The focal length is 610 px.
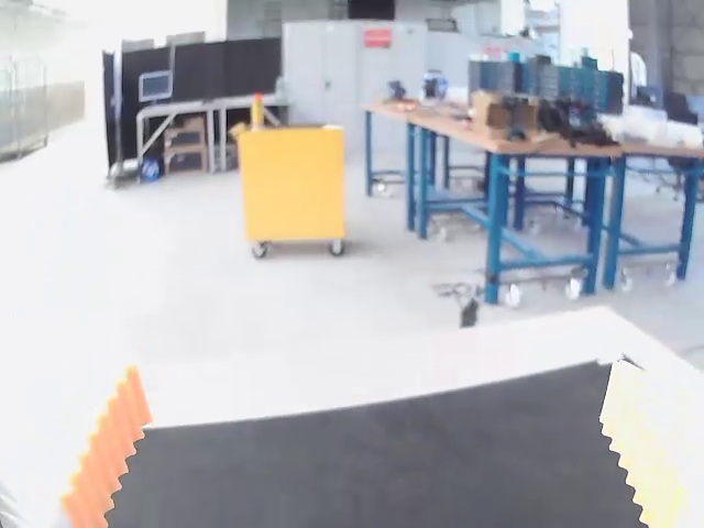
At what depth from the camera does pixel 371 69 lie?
6792 millimetres

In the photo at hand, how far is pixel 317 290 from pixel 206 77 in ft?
14.135

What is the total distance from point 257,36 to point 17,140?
11.384ft

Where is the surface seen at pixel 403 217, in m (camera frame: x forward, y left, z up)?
(4.955, -0.194, 0.471)

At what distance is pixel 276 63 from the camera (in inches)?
262.68

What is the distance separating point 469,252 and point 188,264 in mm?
1889

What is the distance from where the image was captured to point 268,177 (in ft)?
12.053

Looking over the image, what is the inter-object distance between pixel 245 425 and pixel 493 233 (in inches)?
98.46

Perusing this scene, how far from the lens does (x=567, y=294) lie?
3363mm

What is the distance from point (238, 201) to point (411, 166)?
1739 mm

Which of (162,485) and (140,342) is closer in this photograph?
(162,485)

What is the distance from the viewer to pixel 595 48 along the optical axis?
6.482m

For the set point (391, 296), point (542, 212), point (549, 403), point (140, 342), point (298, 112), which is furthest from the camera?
point (298, 112)

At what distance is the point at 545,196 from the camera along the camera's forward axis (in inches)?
185.82

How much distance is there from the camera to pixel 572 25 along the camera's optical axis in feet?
21.823

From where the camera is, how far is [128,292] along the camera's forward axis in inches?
132.13

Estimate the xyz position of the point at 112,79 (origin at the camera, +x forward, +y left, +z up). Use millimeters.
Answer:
(6347, 3234, 2368)

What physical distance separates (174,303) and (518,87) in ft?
8.675

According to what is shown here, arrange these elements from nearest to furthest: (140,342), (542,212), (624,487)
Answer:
(624,487) → (140,342) → (542,212)

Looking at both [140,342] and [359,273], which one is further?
[359,273]

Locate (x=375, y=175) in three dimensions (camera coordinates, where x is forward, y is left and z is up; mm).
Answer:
(5910, 37, 975)

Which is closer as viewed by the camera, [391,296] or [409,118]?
[391,296]

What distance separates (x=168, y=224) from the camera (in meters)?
4.735
